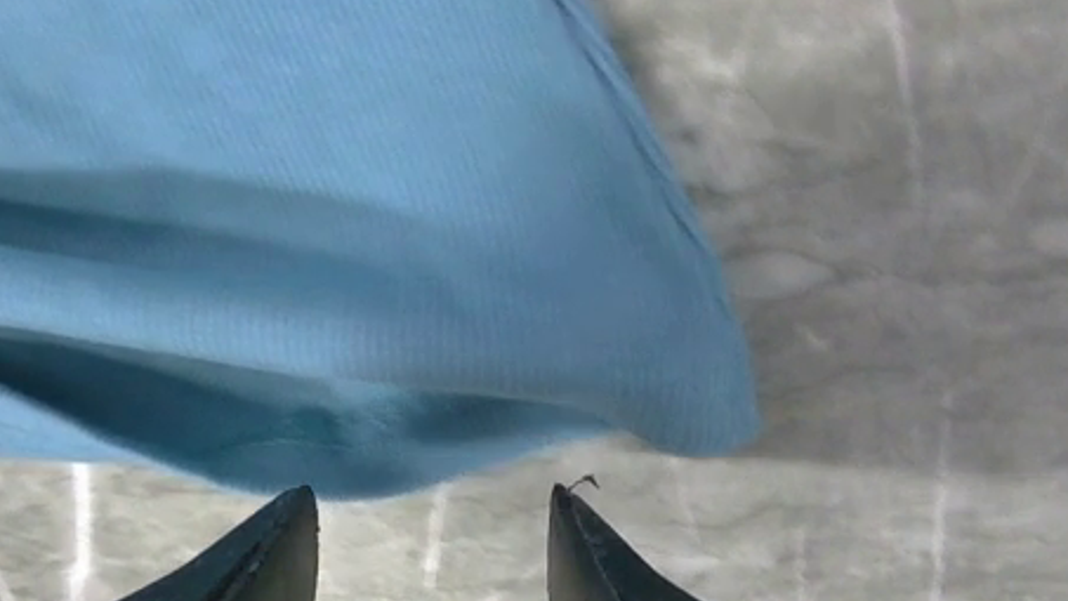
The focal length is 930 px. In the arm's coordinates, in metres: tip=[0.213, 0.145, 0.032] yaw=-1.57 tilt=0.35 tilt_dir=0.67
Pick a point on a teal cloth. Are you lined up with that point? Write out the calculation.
Teal cloth: at (232, 159)
Spot straight below the gripper: (456, 442)
Gap right in the image ≈ -0.036 m
Gap up in the image ≈ 0.048 m
Image right, in the arm's axes = (cos(yaw), sin(yaw)) = (cos(-1.57), sin(-1.57)) = (0.001, -1.000)
Image up, in the arm's axes = (-sin(yaw), cos(yaw)) = (1.000, 0.001)
Move = gap right * image right + gap up * image up = -0.036 * (0.001, -1.000) + 0.048 * (1.000, 0.001) = (0.048, 0.036) m
Target = tip + move = (0.213, 0.145) + (0.048, 0.036) = (0.261, 0.181) m
Distance to move = sqrt(0.048^2 + 0.036^2) = 0.060 m
Lined up (within 0.02 m)? 0.060 >= 0.02, so no
